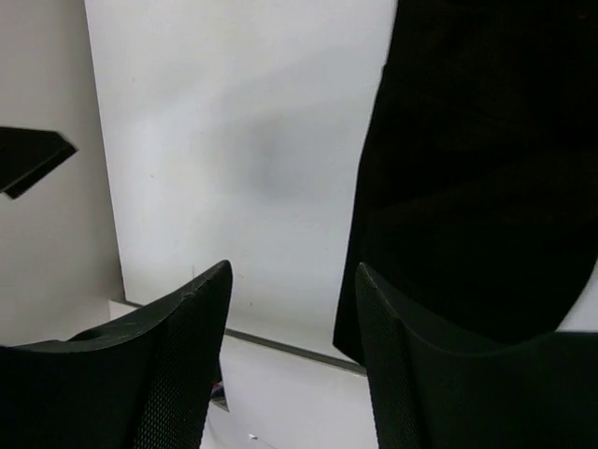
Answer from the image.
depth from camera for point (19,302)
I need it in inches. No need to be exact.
28 in.

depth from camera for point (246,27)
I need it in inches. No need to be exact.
17 in.

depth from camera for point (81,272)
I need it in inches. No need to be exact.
31 in.

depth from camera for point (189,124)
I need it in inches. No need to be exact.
21 in.

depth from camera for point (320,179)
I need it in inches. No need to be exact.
16 in.

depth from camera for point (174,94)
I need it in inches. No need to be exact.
22 in.

